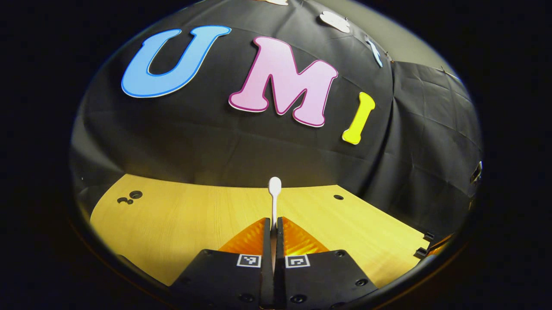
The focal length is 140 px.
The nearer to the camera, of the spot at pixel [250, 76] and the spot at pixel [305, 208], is the spot at pixel [250, 76].
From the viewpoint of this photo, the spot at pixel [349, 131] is 0.55m away.
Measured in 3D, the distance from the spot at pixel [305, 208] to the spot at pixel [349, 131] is 0.42m.
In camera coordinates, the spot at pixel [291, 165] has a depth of 0.52m.
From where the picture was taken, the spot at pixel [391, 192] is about 0.68m away.
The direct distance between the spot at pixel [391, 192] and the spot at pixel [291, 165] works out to 0.79m.
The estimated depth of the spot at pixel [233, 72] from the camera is 0.30m.
